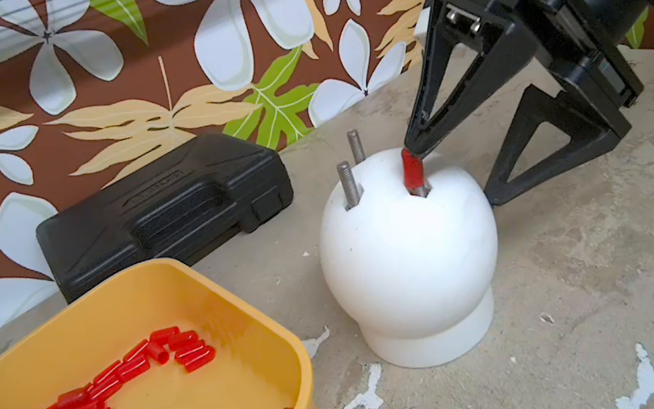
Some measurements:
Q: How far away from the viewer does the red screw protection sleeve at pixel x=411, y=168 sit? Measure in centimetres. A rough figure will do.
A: 26 cm or so.
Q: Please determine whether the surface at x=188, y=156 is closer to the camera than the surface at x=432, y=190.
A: no
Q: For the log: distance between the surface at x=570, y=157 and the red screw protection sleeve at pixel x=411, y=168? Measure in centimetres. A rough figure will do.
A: About 10 cm apart.
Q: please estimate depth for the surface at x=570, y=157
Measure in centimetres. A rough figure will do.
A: It's 27 cm away.
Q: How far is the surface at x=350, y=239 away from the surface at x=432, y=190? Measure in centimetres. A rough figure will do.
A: It's about 5 cm.
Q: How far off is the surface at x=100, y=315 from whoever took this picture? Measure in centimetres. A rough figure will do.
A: The surface at x=100, y=315 sits about 40 cm away.
